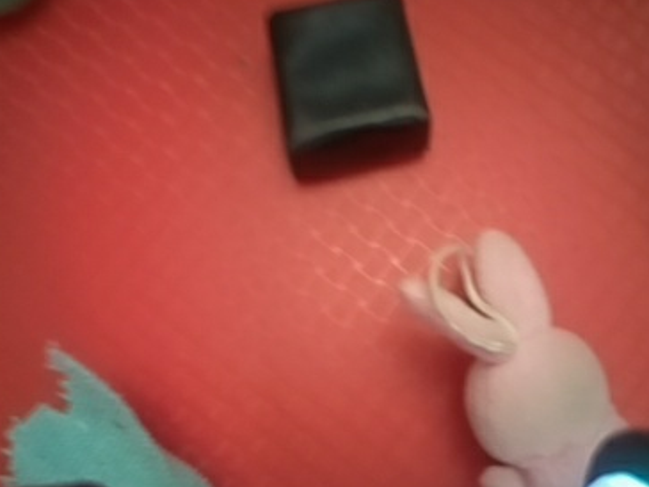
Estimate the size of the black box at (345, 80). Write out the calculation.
True size ~ 4.6 cm
Opposite edges: (327, 0), (364, 157)
Size in the image = sqrt((364 - 327)**2 + (157 - 0)**2) = 161 px
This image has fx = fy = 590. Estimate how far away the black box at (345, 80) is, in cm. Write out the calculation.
Depth = focal length * true size / size in the image = 590 * 4.6 / 161 = 16.9 cm
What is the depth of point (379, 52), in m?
0.165
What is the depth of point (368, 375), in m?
0.178
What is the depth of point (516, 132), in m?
0.183
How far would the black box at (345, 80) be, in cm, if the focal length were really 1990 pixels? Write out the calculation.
Depth = focal length * true size / size in the image = 1990 * 4.6 / 161 = 56.9 cm
